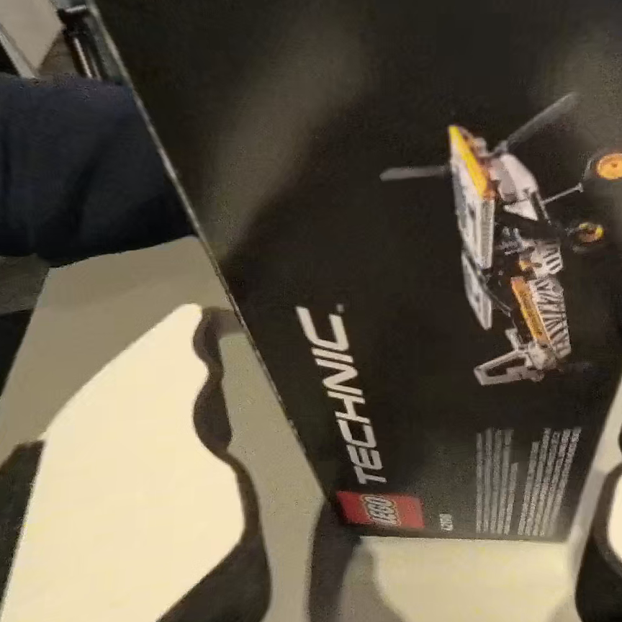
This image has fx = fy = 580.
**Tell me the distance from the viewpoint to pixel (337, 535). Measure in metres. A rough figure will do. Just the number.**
0.24

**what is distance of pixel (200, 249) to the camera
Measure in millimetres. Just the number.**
427

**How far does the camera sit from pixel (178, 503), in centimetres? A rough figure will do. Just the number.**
8

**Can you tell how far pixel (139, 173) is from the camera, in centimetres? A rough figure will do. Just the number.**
43

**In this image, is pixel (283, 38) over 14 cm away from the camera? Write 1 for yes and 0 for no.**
0

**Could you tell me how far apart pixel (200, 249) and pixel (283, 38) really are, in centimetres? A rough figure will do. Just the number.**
35

